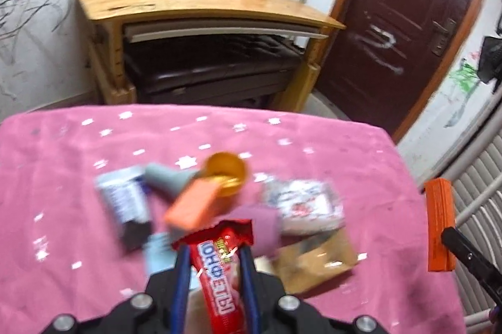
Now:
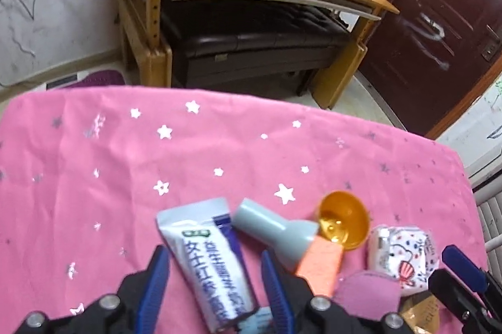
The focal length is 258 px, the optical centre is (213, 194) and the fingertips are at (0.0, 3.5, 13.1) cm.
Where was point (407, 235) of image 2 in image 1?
[301, 183]
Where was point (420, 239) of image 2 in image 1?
[316, 186]
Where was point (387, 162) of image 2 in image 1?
[288, 138]
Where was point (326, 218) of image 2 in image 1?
[218, 174]
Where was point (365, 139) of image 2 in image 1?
[267, 124]
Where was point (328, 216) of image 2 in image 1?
[218, 171]
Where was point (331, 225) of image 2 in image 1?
[223, 179]
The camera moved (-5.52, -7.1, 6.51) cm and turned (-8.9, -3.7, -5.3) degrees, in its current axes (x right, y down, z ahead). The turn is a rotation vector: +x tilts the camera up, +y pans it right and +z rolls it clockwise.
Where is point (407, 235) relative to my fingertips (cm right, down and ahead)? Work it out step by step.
Match in image 1: (301, 183)
Lens distortion: too large to triangulate
Depth: about 16.3 cm
Right of the camera: about 15.6 cm
Down from the camera: about 3.3 cm
From the fingertips = (right, down, depth) - fingertips = (15.6, 3.3, 16.3) - (0.0, 3.5, 13.1) = (15.6, -0.2, 3.2) cm
If I closed now, would that point be between the fingertips? no
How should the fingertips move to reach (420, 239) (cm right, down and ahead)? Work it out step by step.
Match in image 1: (316, 186)
Lens distortion: too large to triangulate
Depth: about 16.2 cm
Right of the camera: about 17.4 cm
Down from the camera: about 3.8 cm
From the fingertips = (right, down, depth) - fingertips = (17.4, 3.8, 16.2) - (0.0, 3.5, 13.1) = (17.4, 0.3, 3.1) cm
If I closed now, would that point be between the fingertips? no
